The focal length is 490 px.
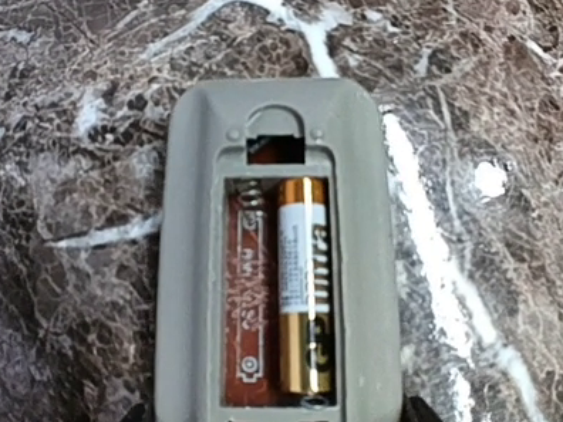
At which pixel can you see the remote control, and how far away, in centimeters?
(280,151), 10.1 centimeters

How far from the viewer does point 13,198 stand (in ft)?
0.40

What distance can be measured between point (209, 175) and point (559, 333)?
0.319 ft

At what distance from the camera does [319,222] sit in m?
0.10

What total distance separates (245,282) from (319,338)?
18mm

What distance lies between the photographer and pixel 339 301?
0.297ft

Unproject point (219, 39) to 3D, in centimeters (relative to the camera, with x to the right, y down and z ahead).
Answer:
(-1.8, -5.1, 13.8)

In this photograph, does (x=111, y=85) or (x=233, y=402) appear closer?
(x=233, y=402)

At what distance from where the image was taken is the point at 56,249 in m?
0.12

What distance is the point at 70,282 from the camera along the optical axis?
0.12 m

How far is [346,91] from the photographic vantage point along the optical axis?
0.10m

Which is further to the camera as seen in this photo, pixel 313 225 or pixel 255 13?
pixel 255 13

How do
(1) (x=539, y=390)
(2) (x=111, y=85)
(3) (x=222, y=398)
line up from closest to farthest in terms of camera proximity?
(3) (x=222, y=398), (1) (x=539, y=390), (2) (x=111, y=85)

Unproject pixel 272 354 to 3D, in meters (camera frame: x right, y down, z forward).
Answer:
(-0.002, 0.027, 0.090)

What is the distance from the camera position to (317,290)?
91 mm

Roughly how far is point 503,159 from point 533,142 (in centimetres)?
1.2

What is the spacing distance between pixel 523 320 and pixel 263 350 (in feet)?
0.23

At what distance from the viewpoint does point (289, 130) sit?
3.96 inches
